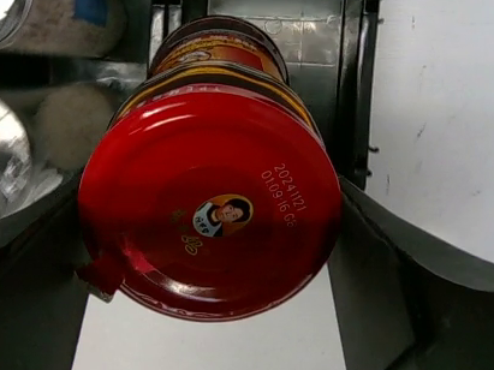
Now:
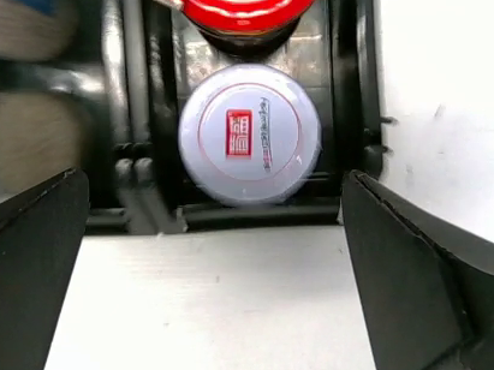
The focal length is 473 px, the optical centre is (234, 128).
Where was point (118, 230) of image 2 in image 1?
hidden
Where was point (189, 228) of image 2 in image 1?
hidden
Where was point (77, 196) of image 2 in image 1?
on the gripper
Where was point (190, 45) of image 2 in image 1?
hidden
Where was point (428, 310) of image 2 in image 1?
on the gripper
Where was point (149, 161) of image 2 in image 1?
hidden
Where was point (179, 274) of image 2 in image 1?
hidden
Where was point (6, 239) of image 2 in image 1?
on the gripper
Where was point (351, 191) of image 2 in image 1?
on the gripper
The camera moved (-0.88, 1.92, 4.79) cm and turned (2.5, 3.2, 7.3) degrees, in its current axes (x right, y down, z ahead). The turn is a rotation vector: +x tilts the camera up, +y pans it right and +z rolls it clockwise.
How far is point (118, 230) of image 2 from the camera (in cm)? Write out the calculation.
In image 1: hidden, so can't triangulate
Depth ≈ 28.1 cm
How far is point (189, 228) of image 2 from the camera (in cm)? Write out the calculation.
In image 1: hidden, so can't triangulate
Depth ≈ 27.4 cm
